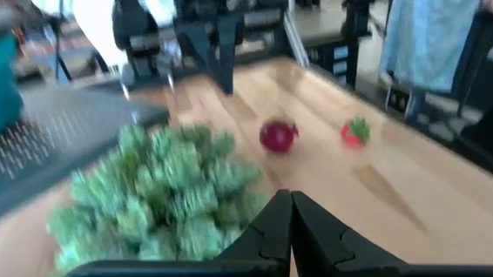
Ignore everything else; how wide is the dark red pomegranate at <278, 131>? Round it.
5 centimeters or so.
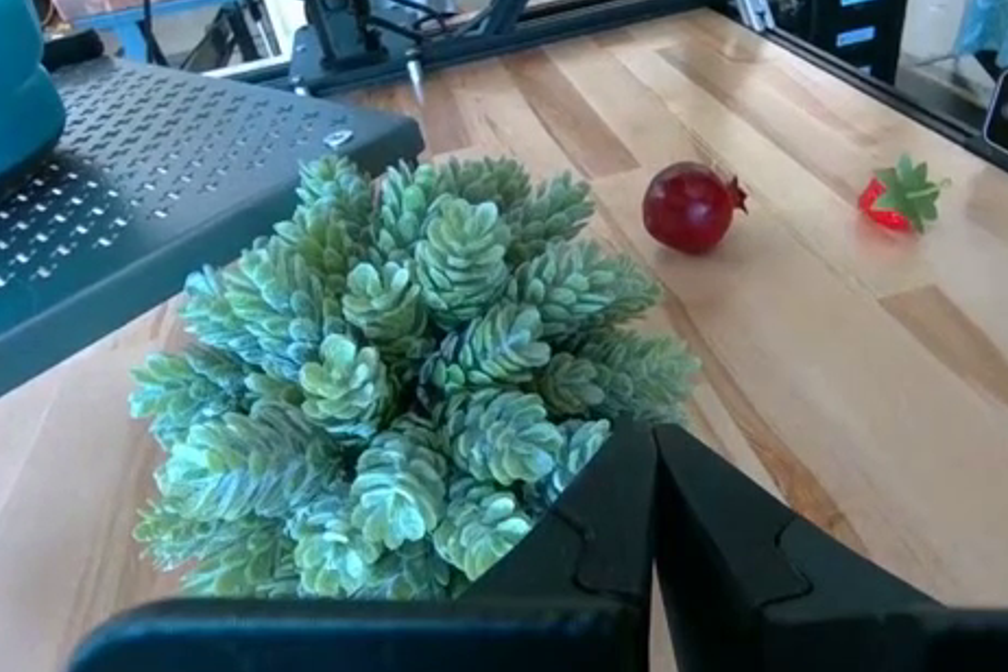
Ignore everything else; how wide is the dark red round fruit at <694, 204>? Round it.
5 centimeters or so.
